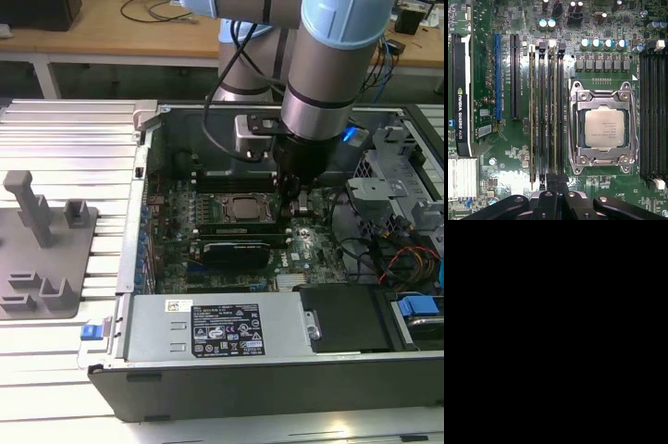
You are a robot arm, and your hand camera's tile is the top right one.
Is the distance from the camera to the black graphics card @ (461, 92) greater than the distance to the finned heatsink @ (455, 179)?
No
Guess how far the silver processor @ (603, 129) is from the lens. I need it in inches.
It's roughly 7.8 inches from the lens.
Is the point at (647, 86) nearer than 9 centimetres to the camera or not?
No
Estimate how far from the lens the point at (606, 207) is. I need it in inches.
3.9 inches from the camera.
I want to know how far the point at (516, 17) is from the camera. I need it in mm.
Roughly 197 millimetres.
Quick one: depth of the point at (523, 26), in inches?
The point at (523, 26) sits about 7.8 inches away.
